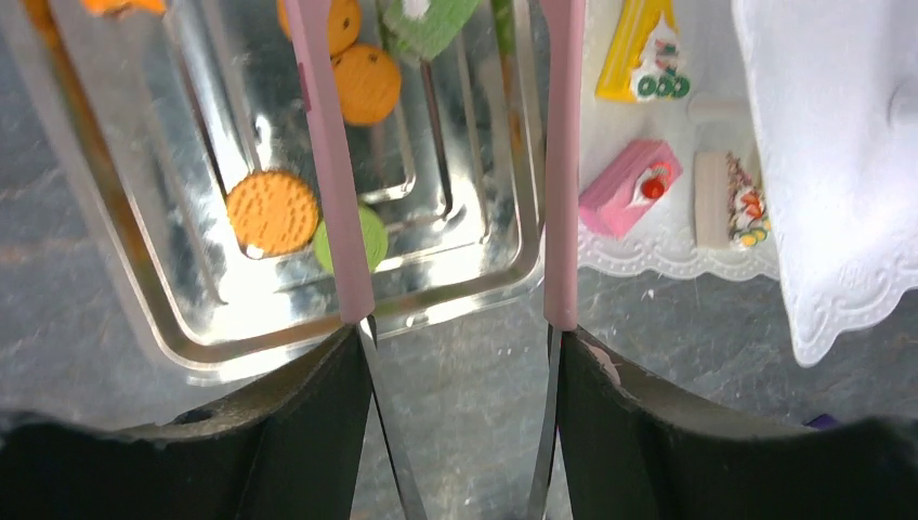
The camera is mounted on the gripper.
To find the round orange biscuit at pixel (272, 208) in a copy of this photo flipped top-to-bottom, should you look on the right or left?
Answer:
left
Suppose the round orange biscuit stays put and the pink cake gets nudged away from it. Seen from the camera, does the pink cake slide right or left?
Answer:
right
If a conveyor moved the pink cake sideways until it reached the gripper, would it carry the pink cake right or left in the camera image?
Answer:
left
